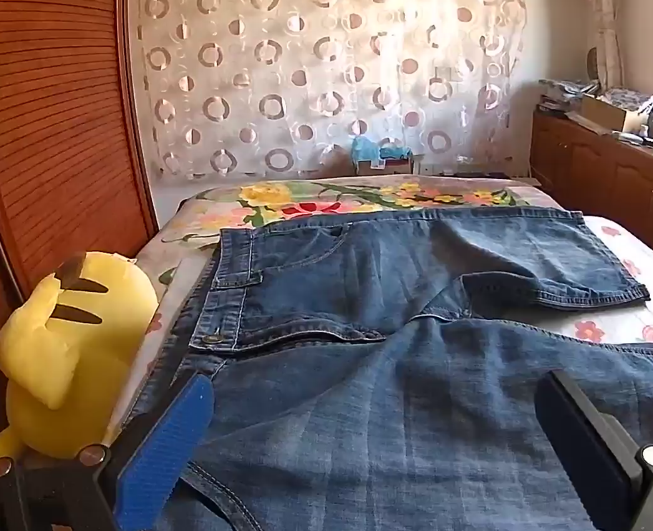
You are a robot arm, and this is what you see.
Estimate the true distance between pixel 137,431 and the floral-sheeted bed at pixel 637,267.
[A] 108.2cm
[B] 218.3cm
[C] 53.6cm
[C]
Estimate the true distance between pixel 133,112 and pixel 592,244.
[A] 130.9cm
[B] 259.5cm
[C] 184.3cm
[A]
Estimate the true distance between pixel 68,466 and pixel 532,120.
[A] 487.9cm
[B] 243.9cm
[B]
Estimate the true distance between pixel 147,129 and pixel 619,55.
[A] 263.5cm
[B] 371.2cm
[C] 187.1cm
[A]
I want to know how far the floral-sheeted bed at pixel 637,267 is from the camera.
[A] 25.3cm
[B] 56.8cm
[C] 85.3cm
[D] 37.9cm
[D]
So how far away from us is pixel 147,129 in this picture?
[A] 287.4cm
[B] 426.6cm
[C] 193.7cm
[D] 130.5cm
[C]
